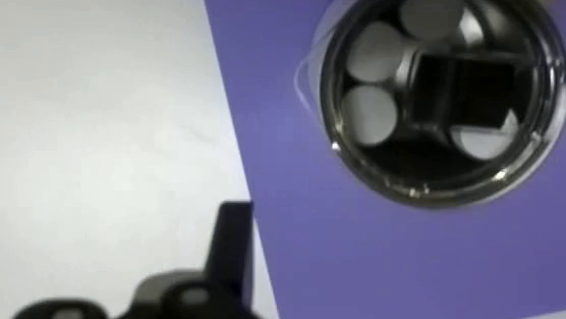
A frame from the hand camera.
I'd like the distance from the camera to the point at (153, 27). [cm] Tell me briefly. Seen from the camera, the point at (153, 27) lies at a depth of 34.6cm.
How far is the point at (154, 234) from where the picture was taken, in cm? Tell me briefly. The camera is separated from the point at (154, 234) by 37.1cm.
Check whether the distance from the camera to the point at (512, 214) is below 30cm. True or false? False.
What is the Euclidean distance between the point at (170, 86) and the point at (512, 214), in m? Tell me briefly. Straight-line distance, the point at (170, 86) to the point at (512, 214): 0.177m.
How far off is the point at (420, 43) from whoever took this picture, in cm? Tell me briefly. Measured from the camera, the point at (420, 43) is 25.8cm away.
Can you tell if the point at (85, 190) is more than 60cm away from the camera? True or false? False.
